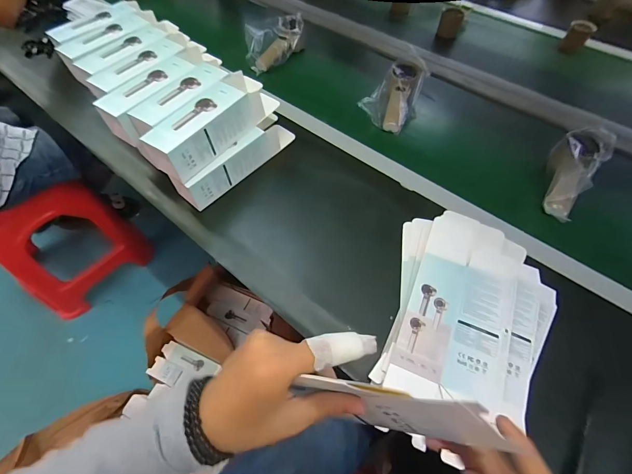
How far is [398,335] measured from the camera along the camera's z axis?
38.9 cm

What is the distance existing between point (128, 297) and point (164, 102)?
3.423 ft

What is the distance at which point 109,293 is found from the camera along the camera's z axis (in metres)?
1.221

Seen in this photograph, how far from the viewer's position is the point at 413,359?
1.219 feet

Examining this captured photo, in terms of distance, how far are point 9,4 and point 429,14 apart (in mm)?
957

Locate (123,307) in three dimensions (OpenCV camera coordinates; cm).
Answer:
(-77.4, 28.5, 127.2)

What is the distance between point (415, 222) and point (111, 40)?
0.634 m

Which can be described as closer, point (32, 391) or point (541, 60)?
point (541, 60)

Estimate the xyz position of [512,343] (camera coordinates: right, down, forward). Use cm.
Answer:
(24.2, 13.1, 38.8)

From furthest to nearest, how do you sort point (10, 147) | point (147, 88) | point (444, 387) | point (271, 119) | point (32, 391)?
point (32, 391)
point (10, 147)
point (271, 119)
point (147, 88)
point (444, 387)

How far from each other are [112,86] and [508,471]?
2.194 feet

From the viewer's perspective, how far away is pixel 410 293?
0.423 meters

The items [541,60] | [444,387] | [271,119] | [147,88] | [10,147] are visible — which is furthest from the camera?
[541,60]

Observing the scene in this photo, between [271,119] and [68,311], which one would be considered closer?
[271,119]

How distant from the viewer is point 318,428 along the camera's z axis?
460 millimetres

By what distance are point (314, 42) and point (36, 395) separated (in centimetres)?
198.3

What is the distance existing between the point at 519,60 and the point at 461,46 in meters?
0.187

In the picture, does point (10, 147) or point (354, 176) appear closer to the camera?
point (354, 176)

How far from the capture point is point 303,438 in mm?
454

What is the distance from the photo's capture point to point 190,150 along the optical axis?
45.3 centimetres

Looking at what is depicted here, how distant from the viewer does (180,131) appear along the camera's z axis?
17.56 inches

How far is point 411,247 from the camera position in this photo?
471mm

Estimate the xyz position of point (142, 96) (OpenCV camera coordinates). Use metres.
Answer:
(-0.268, -0.218, 0.488)
